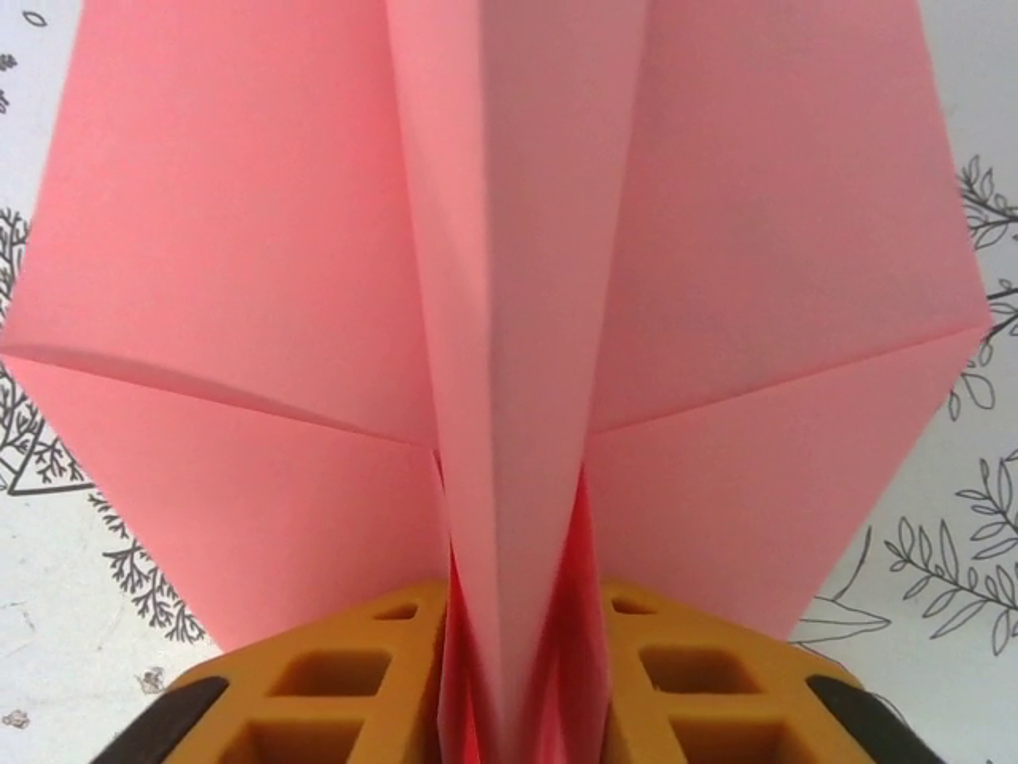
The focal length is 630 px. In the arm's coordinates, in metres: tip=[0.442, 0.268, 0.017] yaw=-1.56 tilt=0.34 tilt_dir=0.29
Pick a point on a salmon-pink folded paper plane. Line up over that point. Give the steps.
Salmon-pink folded paper plane: at (509, 288)
Spot straight below the gripper: (514, 609)
Error right in the picture ≈ 0.002 m
Error up in the picture ≈ 0.047 m
Picture right, in the arm's axes = (cos(yaw), sin(yaw)) = (cos(-1.56), sin(-1.56)) = (0.011, -1.000)
Picture up, in the arm's axes = (-sin(yaw), cos(yaw)) = (1.000, 0.011)
Move = error right × picture right + error up × picture up = 0.002 × (0.011, -1.000) + 0.047 × (1.000, 0.011) = (0.047, -0.001) m
New position = tip + move = (0.442, 0.268) + (0.047, -0.001) = (0.489, 0.267) m
Distance to move = √(0.047² + (-0.001)²) = 0.047 m
Lined up already (within 0.02 m)? 0.047 ≥ 0.02, so no
